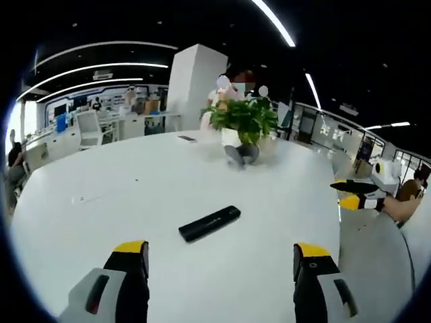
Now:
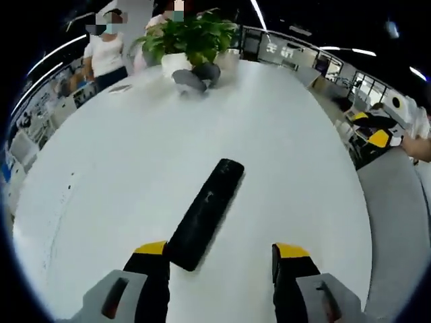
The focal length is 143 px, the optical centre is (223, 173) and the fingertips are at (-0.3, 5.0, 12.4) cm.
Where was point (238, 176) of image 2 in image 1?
[235, 217]
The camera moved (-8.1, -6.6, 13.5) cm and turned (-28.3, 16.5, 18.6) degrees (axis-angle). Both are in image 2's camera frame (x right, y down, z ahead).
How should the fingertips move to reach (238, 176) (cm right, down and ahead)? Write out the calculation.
Match in image 1: (235, 217)
Lens distortion: small
Corrected for the turn = (235, 217) rotated by (28.3, -16.5, -18.6) degrees = (195, 146)
Shift in x = 195 - 238 = -43 px
Pixels from centre = 195 - 223 = -28 px
Depth = (focal length * move right - pixels from centre * move ahead) / shift = (143 * (-8.1) - (-28) * 13.5) / (-43) = (-1158.3 - (-378)) / (-43) = -780.3 / (-43) = 18.1 cm
Right of the camera = (x - centre x) * depth / focal length = (238 - 223) * 18.1 / 143 = 1.9 cm
Down from the camera = (y - centre y) * depth / focal length = (176 - 173) * 18.1 / 143 = 0.4 cm
From the fingertips = (right, down, depth) - fingertips = (1.9, 0.4, 18.1) - (-0.3, 5.0, 12.4) = (2.2, -4.6, 5.7) cm
Would the fingertips close on that exact spot? no
